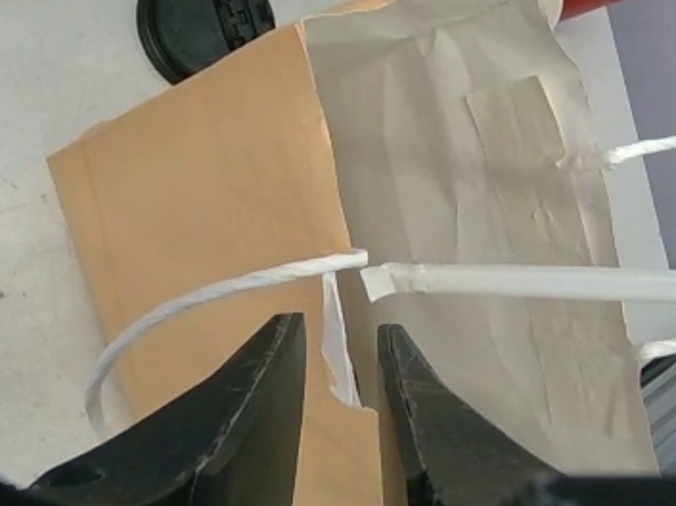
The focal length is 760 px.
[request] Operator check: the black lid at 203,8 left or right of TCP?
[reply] left
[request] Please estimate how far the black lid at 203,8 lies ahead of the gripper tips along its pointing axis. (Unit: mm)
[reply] The black lid at 203,8: 324 millimeters.
